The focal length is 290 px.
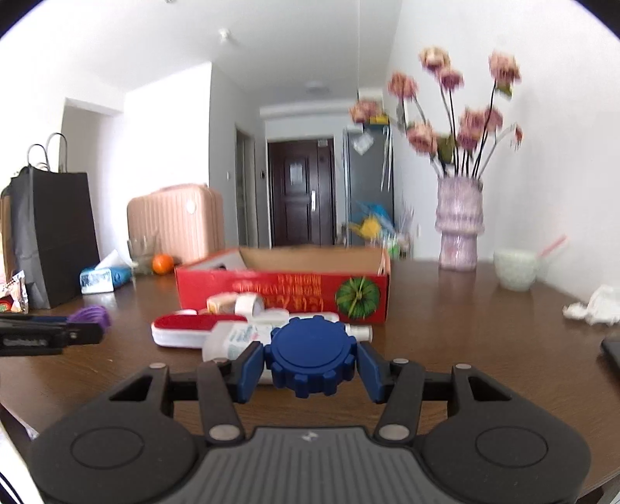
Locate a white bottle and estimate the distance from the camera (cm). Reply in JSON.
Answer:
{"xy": [233, 339], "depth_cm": 24.7}

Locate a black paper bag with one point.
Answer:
[50,236]

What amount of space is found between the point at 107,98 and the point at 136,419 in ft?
13.411

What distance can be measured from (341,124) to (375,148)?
6.322 ft

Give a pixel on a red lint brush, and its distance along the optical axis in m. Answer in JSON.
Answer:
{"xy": [182, 328], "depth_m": 0.312}

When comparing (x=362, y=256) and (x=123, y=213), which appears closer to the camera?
(x=362, y=256)

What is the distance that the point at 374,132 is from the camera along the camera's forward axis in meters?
2.934

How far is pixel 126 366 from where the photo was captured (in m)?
0.268

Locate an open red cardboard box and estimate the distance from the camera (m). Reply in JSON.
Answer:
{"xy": [283, 289], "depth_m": 0.388}

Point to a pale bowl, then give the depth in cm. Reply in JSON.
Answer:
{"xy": [517, 267], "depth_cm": 46.6}

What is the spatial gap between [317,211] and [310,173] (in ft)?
2.254

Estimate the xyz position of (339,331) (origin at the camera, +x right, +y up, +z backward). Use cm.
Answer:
(1.3, -2.4, -13.1)

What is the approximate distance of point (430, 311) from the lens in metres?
0.411

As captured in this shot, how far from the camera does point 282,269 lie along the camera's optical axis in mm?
619

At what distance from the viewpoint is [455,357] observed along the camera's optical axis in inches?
10.85

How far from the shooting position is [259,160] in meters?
4.493

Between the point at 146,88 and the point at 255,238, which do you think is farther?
the point at 255,238

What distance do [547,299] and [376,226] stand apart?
242.1 centimetres

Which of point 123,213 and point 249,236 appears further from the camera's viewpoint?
point 249,236

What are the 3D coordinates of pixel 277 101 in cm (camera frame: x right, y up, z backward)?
(-55.1, 289.7, -403.1)

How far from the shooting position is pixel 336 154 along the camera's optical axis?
4652 mm

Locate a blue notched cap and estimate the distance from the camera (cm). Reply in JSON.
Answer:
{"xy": [312, 355], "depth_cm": 12.1}

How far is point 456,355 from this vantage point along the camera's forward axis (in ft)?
0.917
